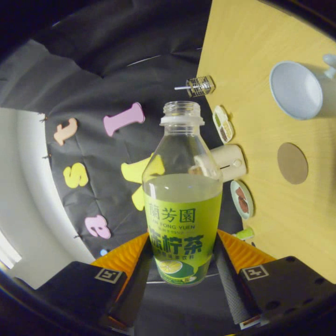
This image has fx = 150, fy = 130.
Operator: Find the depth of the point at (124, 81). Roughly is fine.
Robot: 79 cm
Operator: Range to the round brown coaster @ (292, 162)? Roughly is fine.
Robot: 26 cm
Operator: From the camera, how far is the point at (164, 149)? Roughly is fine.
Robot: 10 cm
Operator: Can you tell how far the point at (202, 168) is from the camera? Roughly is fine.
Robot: 9 cm
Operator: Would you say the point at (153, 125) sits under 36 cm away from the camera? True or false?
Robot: False
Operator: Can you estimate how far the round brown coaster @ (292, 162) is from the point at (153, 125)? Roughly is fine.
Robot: 71 cm
